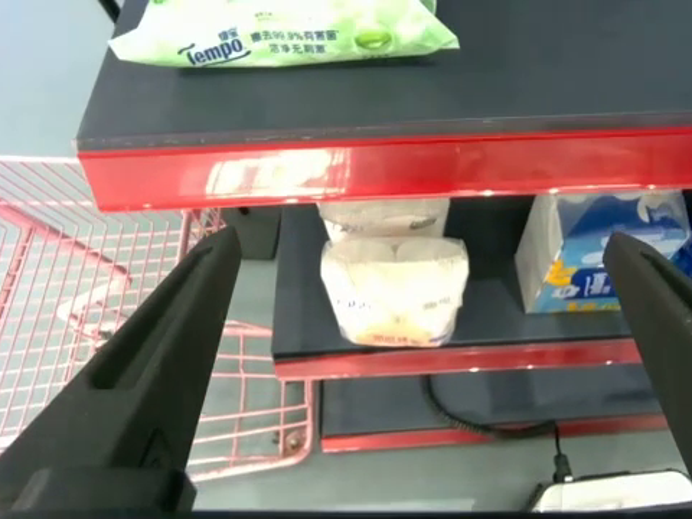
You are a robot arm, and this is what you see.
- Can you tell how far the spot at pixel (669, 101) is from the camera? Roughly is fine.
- I'd say 256 mm.
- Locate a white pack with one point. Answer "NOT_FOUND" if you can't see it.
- (394, 289)
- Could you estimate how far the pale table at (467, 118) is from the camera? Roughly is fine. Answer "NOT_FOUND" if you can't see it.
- NOT_FOUND
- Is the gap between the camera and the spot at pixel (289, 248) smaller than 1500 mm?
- yes
